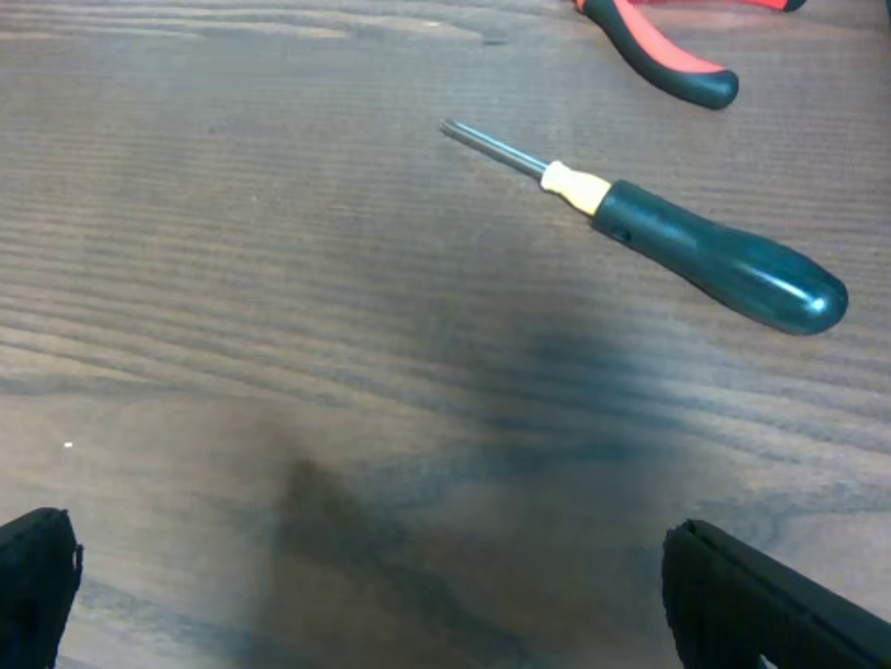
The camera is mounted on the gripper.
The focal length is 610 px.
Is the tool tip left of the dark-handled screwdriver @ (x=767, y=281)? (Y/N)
Y.
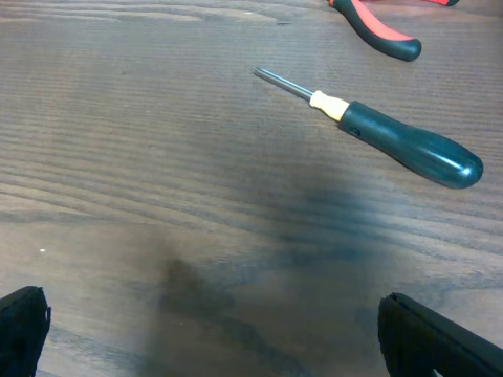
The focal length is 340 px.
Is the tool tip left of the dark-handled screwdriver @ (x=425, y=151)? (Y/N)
Y.
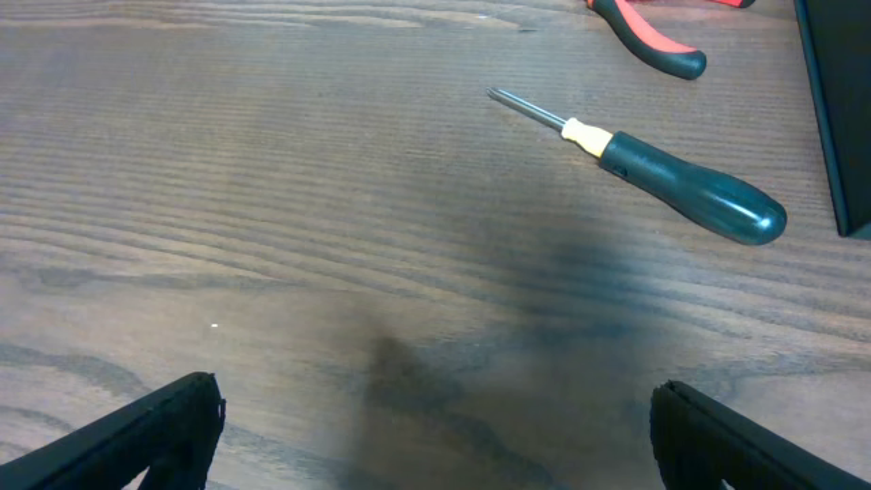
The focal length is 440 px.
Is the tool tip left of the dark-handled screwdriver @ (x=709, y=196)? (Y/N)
Y.
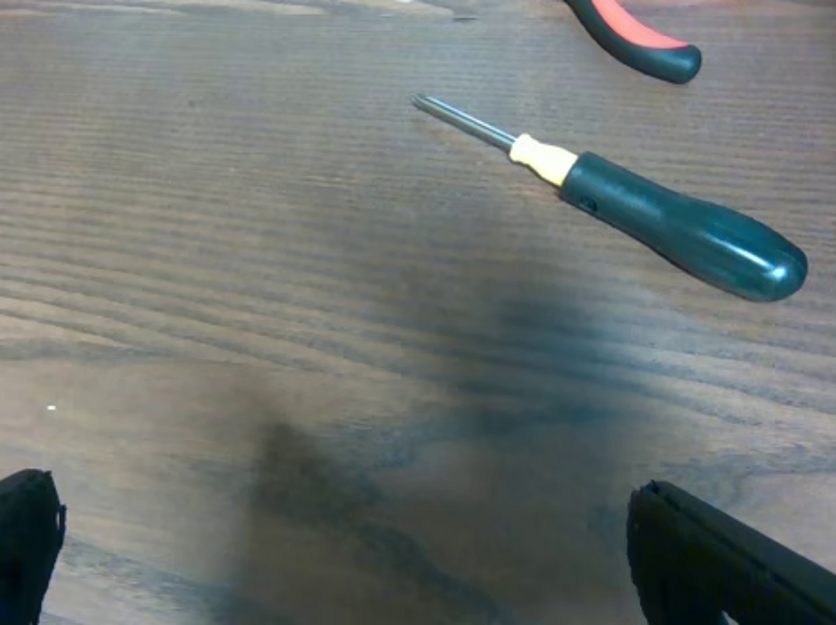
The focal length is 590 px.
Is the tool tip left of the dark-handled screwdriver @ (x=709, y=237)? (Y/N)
Y.
